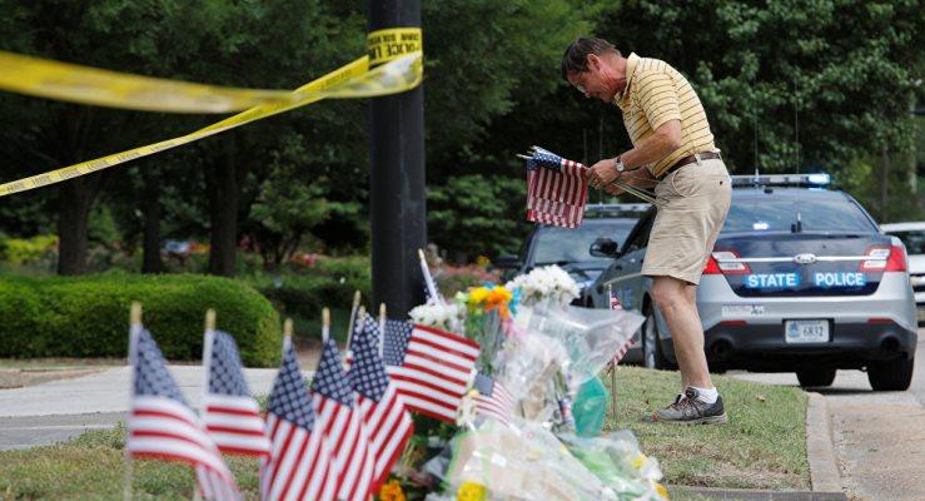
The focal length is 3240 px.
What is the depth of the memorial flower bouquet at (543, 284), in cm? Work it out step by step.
Edges: (505, 286), (580, 286)
True size ≈ 26.1 cm
Apparent size = 580 − 505 = 75 px
Distance = focal length × true size ÷ apparent size = 3240 × 26.1 ÷ 75 = 1127.5 cm
